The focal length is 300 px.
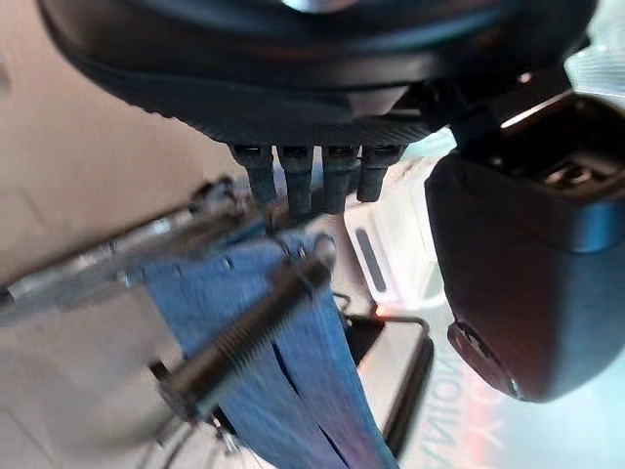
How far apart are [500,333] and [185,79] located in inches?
3.35

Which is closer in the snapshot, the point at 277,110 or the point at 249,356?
the point at 277,110

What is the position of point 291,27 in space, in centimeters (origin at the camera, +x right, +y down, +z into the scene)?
(-0.5, -3.2, 4.4)

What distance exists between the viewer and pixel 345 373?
0.290 meters

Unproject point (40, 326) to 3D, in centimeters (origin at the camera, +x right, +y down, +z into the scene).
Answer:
(-59.0, 17.5, 60.5)

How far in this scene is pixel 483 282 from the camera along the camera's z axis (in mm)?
67

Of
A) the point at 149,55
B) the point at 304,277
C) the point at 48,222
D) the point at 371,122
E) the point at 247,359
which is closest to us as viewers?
the point at 149,55

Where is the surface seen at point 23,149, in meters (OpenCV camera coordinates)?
(-0.635, -0.194, 0.614)

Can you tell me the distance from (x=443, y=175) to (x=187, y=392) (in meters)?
0.151

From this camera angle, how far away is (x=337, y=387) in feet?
0.992

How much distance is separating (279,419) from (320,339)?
180mm

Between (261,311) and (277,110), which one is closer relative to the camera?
(277,110)

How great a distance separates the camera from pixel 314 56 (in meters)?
0.047

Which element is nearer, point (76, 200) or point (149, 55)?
point (149, 55)

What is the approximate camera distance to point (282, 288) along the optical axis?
0.213 meters

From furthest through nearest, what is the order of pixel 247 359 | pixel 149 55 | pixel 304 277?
pixel 304 277, pixel 247 359, pixel 149 55

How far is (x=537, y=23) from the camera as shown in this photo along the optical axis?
1.65 inches

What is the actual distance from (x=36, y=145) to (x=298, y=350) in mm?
749

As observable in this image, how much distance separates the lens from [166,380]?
0.485 feet

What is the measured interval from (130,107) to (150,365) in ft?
2.261

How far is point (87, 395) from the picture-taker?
650mm

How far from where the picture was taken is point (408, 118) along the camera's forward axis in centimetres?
6.6

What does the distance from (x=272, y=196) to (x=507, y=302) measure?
111 millimetres
